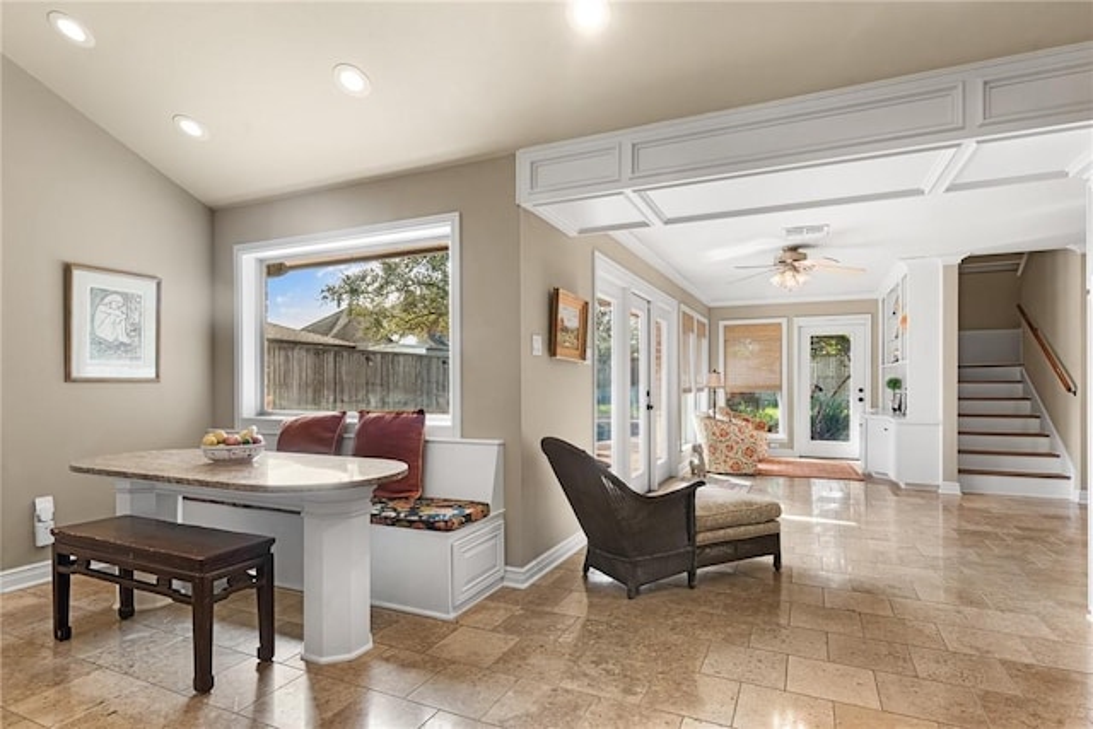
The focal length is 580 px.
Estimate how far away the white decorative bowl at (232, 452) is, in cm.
273.6
